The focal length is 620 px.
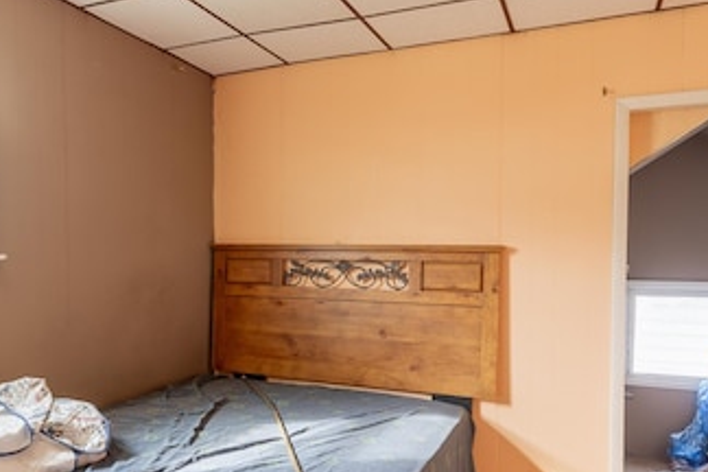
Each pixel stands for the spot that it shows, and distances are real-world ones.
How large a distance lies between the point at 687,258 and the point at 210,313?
3114mm

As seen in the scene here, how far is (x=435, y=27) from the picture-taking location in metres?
3.04

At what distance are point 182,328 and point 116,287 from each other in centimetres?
60

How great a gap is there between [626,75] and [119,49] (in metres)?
2.30

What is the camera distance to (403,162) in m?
3.29

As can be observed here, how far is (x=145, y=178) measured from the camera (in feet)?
9.83

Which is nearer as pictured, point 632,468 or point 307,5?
point 307,5

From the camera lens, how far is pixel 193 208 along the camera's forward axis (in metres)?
3.42

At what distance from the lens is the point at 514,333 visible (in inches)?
121

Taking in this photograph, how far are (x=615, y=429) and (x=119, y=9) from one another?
9.43 feet

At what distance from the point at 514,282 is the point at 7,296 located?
2.25 metres

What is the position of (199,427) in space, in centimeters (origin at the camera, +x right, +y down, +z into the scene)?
(-62, 77, 238)

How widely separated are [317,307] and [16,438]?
1.83m

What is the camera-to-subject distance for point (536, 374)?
3027 millimetres

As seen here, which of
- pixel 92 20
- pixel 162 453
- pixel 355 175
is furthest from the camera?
pixel 355 175

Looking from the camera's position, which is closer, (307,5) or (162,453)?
(162,453)

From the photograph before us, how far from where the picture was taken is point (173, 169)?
324 cm

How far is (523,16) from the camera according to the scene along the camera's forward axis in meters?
2.95

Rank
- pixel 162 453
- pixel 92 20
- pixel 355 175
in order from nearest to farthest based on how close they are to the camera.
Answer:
pixel 162 453 → pixel 92 20 → pixel 355 175

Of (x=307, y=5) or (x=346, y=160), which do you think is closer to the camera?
(x=307, y=5)

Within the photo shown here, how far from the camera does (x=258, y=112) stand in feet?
11.7

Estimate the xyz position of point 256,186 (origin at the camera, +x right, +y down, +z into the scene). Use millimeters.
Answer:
(-576, -276, 3557)

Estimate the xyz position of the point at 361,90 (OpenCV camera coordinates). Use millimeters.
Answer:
(19, -760, 3379)
